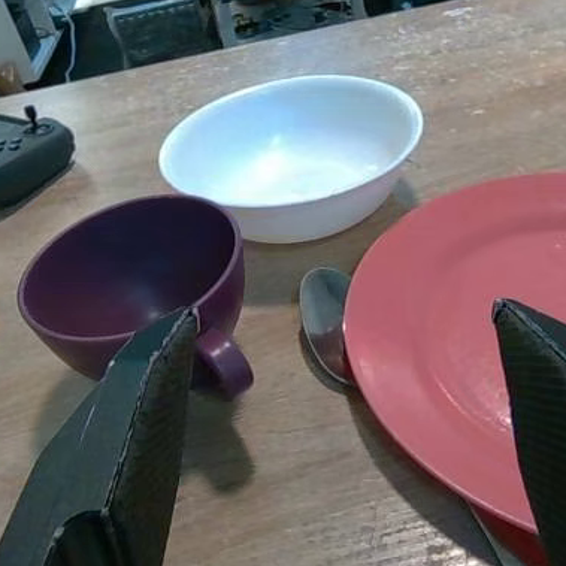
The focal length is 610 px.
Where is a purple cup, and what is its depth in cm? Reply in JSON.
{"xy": [147, 257], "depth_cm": 30.8}
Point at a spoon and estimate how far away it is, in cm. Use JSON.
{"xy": [323, 291], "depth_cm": 30.2}
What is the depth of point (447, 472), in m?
0.214
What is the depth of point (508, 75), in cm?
50.4
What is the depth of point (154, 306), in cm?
30.3
